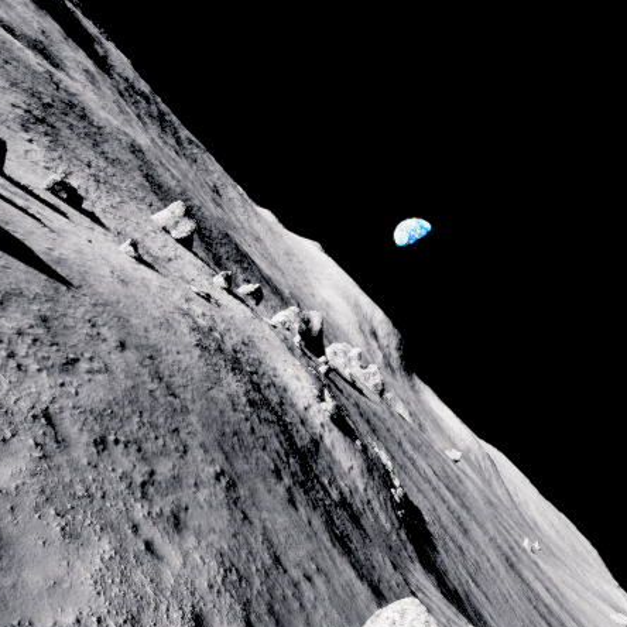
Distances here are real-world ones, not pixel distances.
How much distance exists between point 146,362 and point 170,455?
448cm

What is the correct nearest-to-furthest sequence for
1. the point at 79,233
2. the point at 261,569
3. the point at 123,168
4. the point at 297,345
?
the point at 261,569
the point at 79,233
the point at 297,345
the point at 123,168

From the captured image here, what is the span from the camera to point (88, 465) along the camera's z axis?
773cm

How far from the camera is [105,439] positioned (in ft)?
28.8

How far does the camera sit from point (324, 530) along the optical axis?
49.5 ft

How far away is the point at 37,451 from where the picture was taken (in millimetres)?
7021

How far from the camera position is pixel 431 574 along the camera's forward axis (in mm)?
30801

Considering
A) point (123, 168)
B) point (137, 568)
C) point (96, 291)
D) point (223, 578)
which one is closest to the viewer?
point (137, 568)

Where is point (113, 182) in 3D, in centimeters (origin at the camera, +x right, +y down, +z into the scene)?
(-2716, -1787, 6319)

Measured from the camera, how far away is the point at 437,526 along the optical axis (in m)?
51.4

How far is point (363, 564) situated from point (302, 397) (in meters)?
19.1

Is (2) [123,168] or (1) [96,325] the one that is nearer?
(1) [96,325]

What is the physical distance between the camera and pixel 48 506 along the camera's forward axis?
6.32 metres

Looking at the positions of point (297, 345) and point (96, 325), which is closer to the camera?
point (96, 325)

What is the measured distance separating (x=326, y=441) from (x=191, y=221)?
148ft

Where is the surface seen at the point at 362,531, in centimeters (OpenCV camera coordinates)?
(216, 950, 1975)

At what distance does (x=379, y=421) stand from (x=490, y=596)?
3507 centimetres

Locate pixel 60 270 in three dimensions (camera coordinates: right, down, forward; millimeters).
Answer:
(-8176, -1401, 15128)

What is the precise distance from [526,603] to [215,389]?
66048mm

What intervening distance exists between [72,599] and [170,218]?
63226 mm

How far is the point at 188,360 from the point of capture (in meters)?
18.0

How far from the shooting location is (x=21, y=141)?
151 ft

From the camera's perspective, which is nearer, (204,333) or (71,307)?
(71,307)
